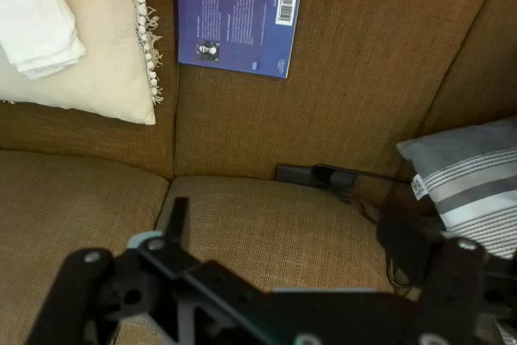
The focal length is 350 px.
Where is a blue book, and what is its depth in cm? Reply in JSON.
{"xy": [238, 38], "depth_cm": 68.8}
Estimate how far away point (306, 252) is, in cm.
68.6
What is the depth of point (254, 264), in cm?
66.1
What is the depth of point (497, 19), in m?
0.59
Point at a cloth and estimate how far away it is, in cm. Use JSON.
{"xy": [37, 40], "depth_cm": 56.7}
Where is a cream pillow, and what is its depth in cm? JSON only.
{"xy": [113, 72], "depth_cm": 65.9}
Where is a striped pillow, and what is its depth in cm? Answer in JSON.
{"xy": [477, 179], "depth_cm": 59.0}
